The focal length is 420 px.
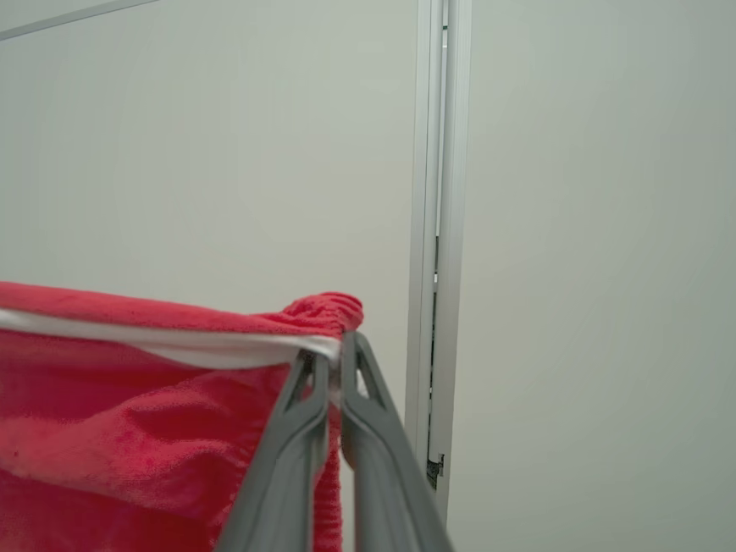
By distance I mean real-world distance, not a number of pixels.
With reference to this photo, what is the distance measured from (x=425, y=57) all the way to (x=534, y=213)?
0.265 meters

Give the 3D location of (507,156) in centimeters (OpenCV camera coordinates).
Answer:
(18.2, -15.7, 58.1)

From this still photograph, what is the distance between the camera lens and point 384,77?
0.631m

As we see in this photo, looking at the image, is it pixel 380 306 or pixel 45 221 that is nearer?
pixel 380 306

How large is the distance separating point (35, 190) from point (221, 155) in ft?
1.473

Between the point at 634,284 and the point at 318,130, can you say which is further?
the point at 318,130

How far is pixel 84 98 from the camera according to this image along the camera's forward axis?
30.59 inches

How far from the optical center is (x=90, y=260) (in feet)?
2.520

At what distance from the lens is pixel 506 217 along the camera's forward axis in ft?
1.910

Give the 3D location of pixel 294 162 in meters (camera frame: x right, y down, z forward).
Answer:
(-0.118, -0.180, 0.668)

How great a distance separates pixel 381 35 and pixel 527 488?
0.673 metres

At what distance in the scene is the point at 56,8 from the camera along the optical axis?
2.566ft

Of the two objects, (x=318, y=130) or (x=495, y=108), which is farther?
(x=318, y=130)

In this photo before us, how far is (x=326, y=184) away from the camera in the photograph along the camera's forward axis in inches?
25.74

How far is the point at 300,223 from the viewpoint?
664 mm

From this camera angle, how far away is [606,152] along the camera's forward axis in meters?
0.546

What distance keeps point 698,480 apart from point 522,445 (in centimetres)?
20.4
